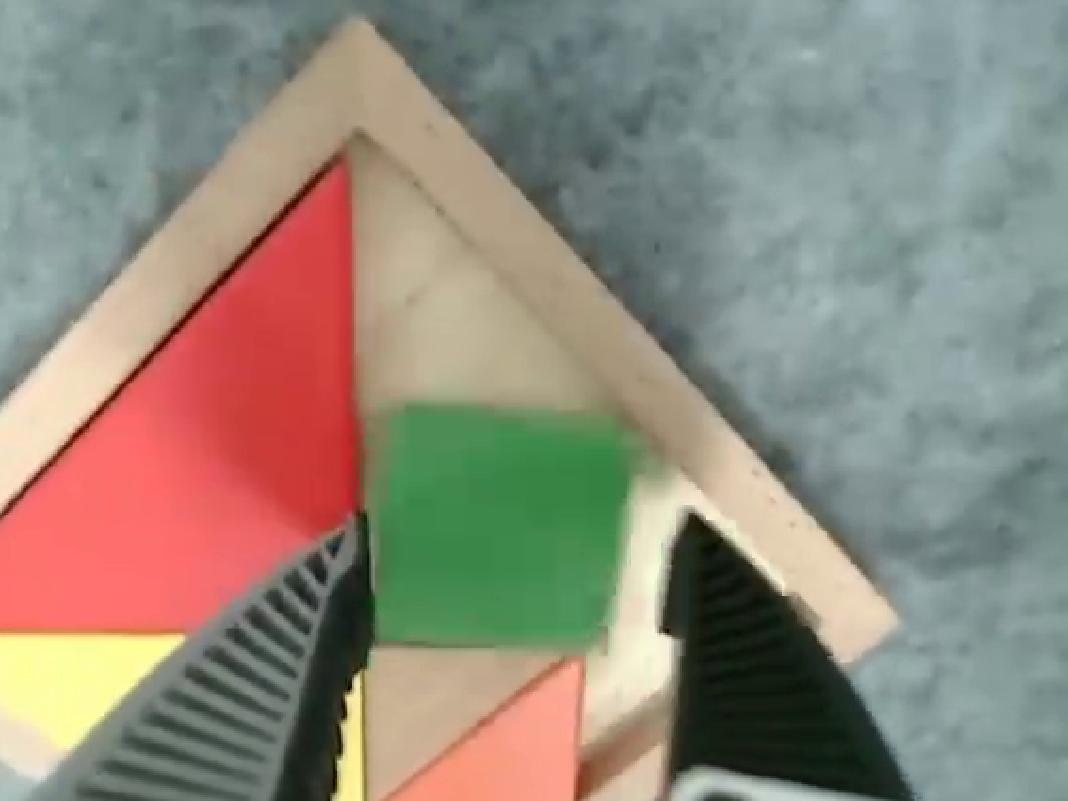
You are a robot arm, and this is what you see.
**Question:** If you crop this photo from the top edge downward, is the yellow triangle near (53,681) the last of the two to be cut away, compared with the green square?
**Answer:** Yes

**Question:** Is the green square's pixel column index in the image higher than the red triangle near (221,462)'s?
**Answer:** Yes

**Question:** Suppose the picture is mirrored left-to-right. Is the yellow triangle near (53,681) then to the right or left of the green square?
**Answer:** Right

